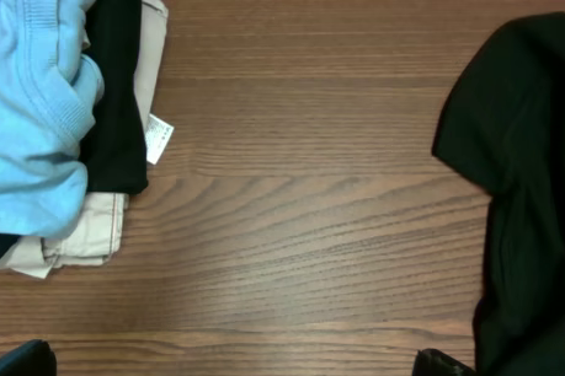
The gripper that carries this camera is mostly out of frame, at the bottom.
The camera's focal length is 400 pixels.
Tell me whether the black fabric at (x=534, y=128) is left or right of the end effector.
right
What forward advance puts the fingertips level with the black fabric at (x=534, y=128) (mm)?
276
